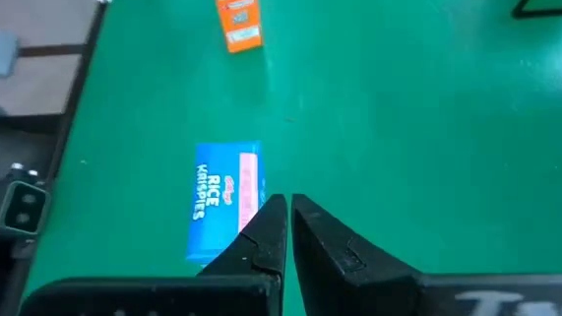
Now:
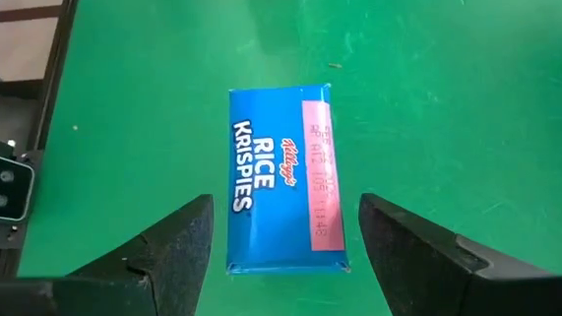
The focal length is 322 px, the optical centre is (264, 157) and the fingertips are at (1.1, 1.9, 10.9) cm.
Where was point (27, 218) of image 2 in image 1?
[40, 232]
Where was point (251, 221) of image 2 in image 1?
[203, 226]
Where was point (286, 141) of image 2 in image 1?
[228, 177]
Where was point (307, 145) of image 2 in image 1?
[241, 180]
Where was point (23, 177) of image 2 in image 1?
[40, 200]
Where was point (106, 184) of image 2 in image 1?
[104, 206]
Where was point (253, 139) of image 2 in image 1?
[208, 175]
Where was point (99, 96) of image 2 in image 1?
[104, 138]
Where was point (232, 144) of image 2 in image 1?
[195, 178]
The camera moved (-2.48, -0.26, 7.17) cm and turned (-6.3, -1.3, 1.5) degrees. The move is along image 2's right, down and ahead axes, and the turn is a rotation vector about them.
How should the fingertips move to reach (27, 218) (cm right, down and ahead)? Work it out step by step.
Match in image 1: (40, 232)
Lens distortion: small
Without the rotation = (40, 232) rotated by (6.3, 1.3, -1.5) degrees = (56, 200)
Parallax in x = 56 − 27 = 29 px
Pixels from centre = 56 − 264 = -208 px
Depth = (focal length × move right − pixels from centre × move ahead) ÷ parallax = (322 × (-2.48) − (-208) × 7.17) ÷ 29 = (-798.56 − (-1491.36)) ÷ 29 = 692.8 ÷ 29 = 23.9 cm
Right of the camera ≈ -17.9 cm
Down from the camera ≈ 4.5 cm
Offset = (right, down, depth) − fingertips = (-17.9, 4.5, 23.9) − (1.1, 1.9, 10.9) = (-19.0, 2.6, 13.0) cm
Would closing now pinch that exact spot? no
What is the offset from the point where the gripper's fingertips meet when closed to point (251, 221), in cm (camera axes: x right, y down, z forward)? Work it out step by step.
Match in image 1: (203, 226)
Lens distortion: small
Without the rotation = (203, 226) rotated by (6.3, 1.3, -1.5) degrees = (213, 191)
Parallax in x = 213 − 251 = -38 px
Pixels from centre = 213 − 264 = -51 px
Depth = (focal length × move right − pixels from centre × move ahead) ÷ parallax = (322 × (-2.48) − (-51) × 7.17) ÷ (-38) = (-798.56 − (-365.67)) ÷ (-38) = -432.89 ÷ (-38) = 11.4 cm
Right of the camera = (x − centre x) × depth ÷ focal length = (251 − 264) × 11.4 ÷ 322 = -0.5 cm
Down from the camera = (y − centre y) × depth ÷ focal length = (221 − 157) × 11.4 ÷ 322 = 2.3 cm
Offset = (right, down, depth) − fingertips = (-0.5, 2.3, 11.4) − (1.1, 1.9, 10.9) = (-1.6, 0.4, 0.5) cm
Would closing now pinch that exact spot? yes
